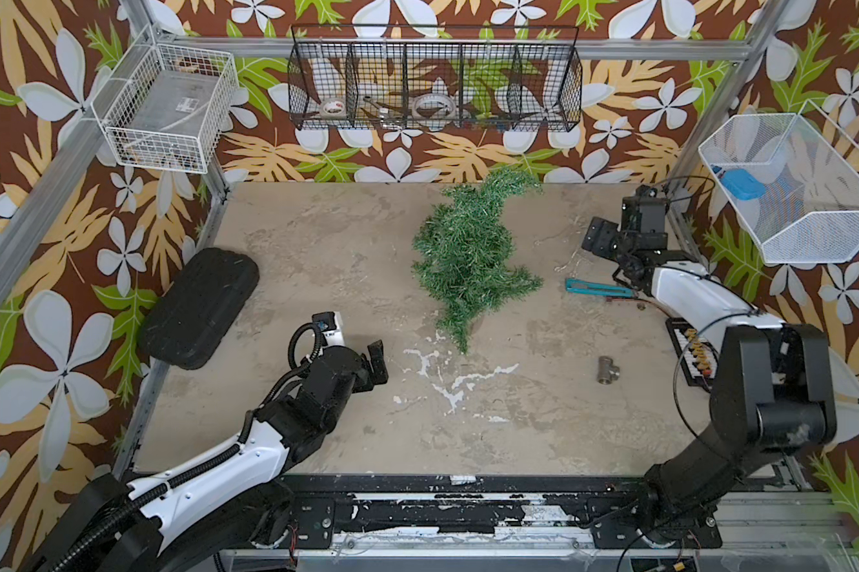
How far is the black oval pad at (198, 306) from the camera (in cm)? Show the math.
True size ≈ 16.4 cm
Edges: (165, 285), (230, 327)
Size in the image = √((230 - 165)² + (327 - 285)²) = 77 px
Focal length ≈ 470 px
Distance from the camera = focal length · true size / size in the image = 470 · 16.4 / 77 = 100.1 cm
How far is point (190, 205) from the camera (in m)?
1.123
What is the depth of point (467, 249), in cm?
69.9
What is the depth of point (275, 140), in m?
1.159
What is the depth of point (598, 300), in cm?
102.8
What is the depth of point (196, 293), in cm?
96.2
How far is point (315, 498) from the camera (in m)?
0.806
